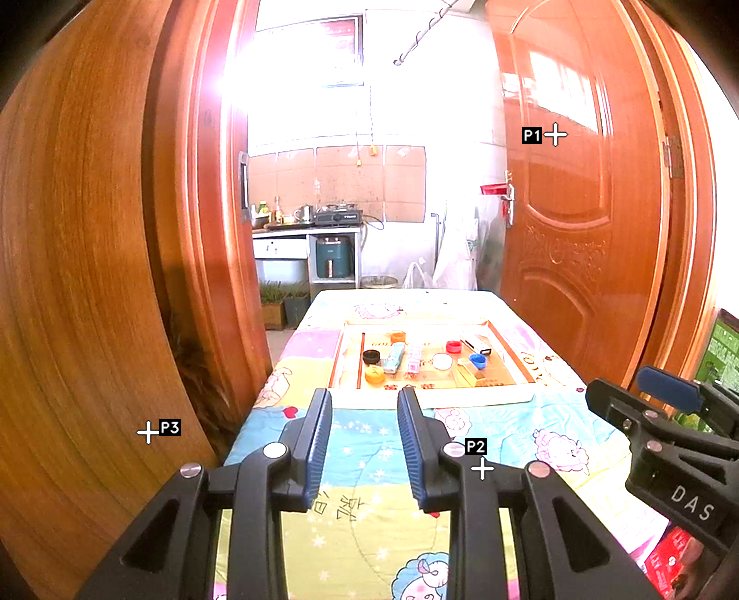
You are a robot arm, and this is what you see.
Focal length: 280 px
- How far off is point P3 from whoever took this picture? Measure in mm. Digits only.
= 181
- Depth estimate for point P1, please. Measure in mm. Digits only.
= 627
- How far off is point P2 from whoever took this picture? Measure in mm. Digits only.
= 68
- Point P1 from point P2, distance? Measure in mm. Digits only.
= 1056
